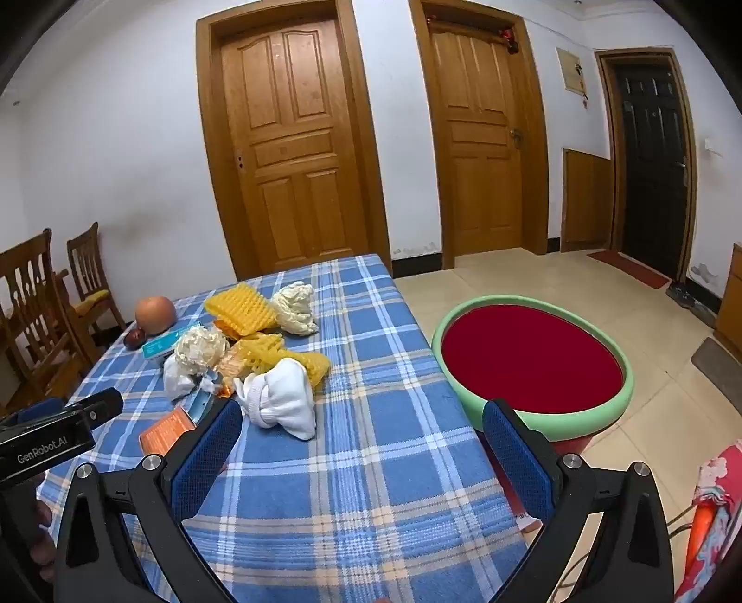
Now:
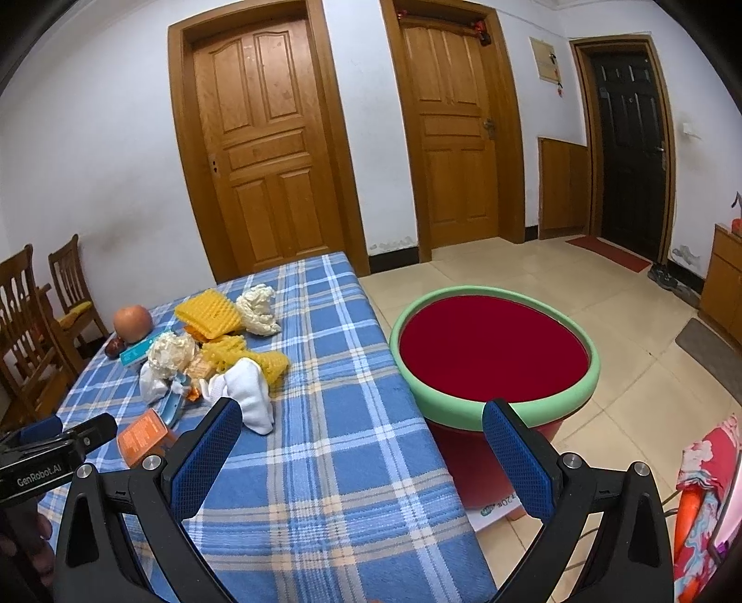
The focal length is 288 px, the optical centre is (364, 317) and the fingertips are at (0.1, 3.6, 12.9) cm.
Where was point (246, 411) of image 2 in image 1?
[288, 415]
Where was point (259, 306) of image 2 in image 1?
[296, 304]
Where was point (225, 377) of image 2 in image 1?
[266, 378]
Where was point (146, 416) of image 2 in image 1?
[174, 415]
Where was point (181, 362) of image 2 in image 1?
[211, 358]
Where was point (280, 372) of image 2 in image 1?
[323, 374]
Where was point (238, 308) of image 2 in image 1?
[273, 305]
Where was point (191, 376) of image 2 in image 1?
[222, 373]
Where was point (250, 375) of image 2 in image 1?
[295, 377]
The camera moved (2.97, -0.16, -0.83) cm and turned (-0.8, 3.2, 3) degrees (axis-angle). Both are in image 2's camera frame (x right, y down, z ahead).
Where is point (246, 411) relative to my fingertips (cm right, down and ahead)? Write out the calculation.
Same point in image 1: (288, 415)
Lens distortion: too large to triangulate
Depth ≈ 20.1 cm
Right of the camera ≈ -9.2 cm
Down from the camera ≈ 7.4 cm
From the fingertips = (right, down, depth) - fingertips = (-9.2, 7.4, 20.1) - (0.1, 3.6, 12.9) = (-9.3, 3.8, 7.2) cm
If I closed now, would that point be between the fingertips? no
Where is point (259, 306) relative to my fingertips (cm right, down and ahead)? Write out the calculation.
Same point in image 1: (296, 304)
Lens distortion: too large to triangulate
Depth ≈ 32.2 cm
Right of the camera ≈ -12.5 cm
Down from the camera ≈ -1.2 cm
From the fingertips = (right, down, depth) - fingertips = (-12.5, -1.2, 32.2) - (0.1, 3.6, 12.9) = (-12.6, -4.8, 19.3) cm
If I closed now, would that point be between the fingertips? no
